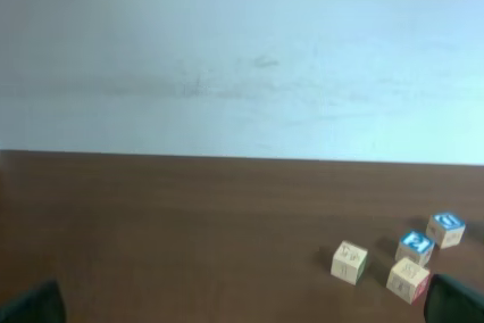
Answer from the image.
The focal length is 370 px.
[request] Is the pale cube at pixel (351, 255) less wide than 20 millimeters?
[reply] Nope
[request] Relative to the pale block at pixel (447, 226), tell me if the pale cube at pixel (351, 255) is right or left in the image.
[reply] left
